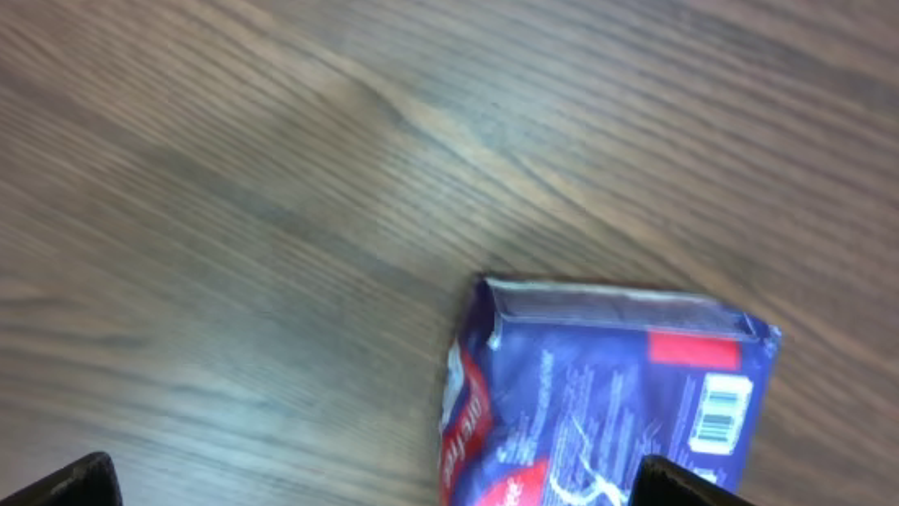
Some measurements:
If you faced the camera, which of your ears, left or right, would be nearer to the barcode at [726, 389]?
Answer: Left.
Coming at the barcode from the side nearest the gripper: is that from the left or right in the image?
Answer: Left.
